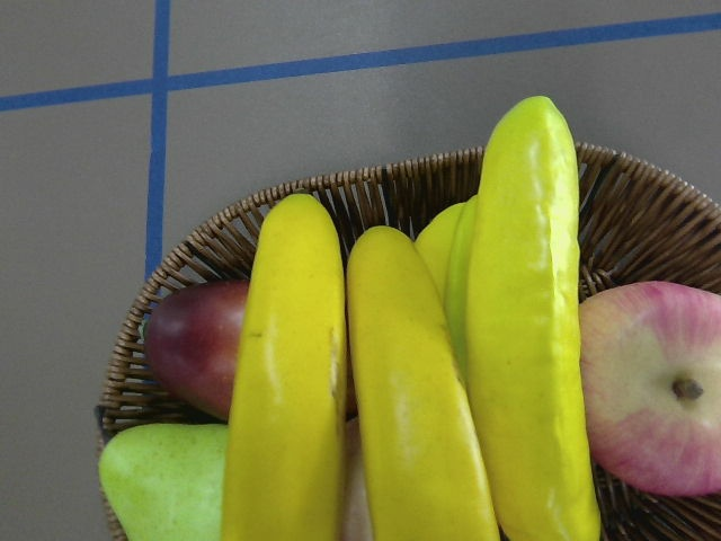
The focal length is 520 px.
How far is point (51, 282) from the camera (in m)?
0.309
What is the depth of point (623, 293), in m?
0.198
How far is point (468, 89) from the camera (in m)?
0.299
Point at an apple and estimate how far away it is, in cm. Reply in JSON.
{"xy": [649, 333], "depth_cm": 18.6}
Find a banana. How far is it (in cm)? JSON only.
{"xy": [284, 461], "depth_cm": 16.1}
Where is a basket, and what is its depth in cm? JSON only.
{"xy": [649, 225], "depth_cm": 24.5}
